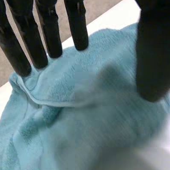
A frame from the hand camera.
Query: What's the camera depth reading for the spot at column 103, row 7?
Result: 84.1 cm
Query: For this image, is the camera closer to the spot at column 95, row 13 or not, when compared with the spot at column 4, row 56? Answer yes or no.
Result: No
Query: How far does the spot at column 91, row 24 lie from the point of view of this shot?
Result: 76.9 cm
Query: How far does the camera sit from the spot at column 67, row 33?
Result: 78.2 cm
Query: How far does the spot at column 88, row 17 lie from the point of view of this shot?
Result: 81.6 cm
